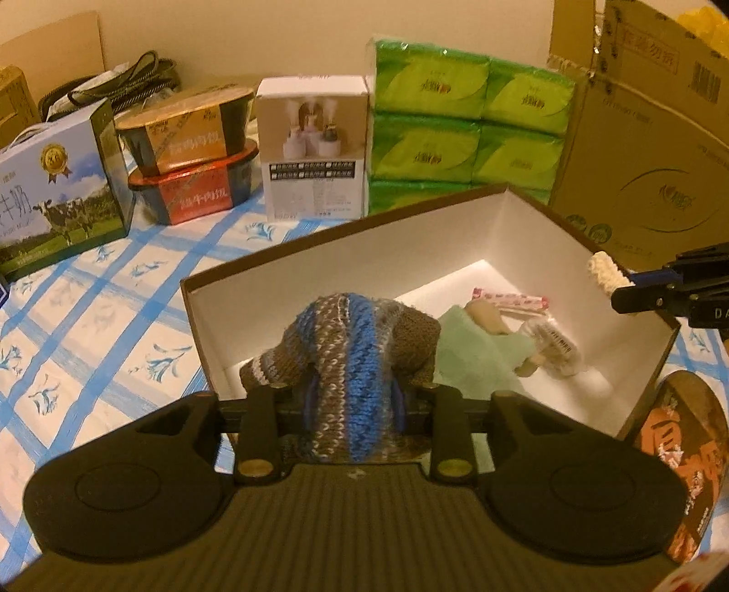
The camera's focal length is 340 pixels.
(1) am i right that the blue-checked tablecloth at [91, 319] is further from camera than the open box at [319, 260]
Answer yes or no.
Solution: Yes
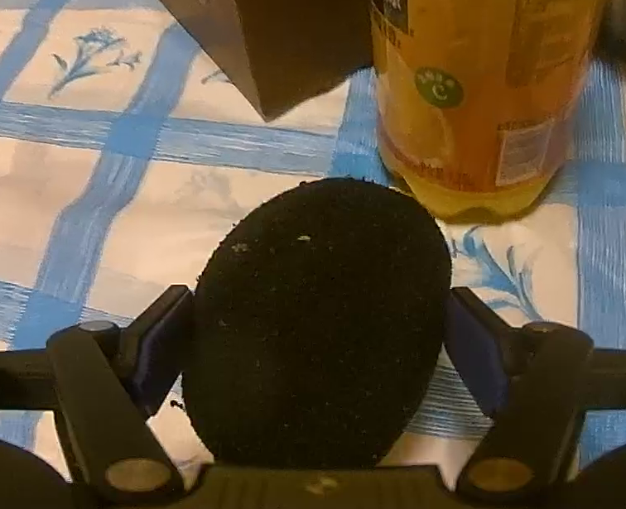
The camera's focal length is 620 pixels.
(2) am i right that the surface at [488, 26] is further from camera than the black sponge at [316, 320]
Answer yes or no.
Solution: Yes
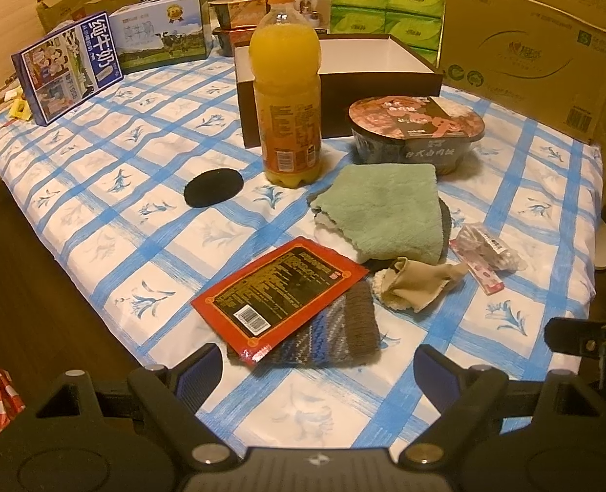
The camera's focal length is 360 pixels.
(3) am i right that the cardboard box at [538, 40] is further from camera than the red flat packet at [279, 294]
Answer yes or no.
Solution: Yes
